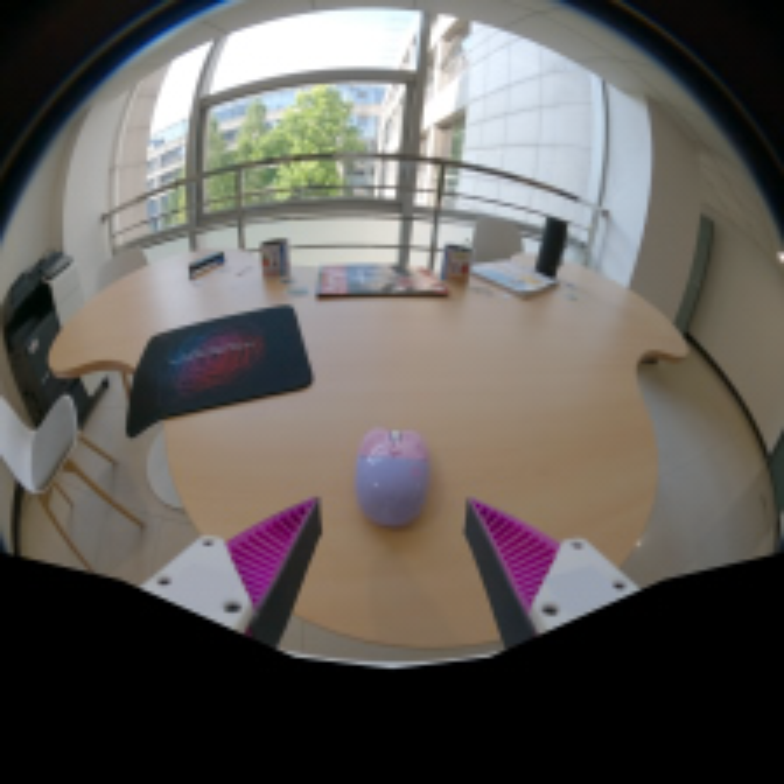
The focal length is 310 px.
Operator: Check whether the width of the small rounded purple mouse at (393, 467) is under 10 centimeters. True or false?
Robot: true
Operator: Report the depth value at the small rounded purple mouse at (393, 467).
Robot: 25.2 centimeters
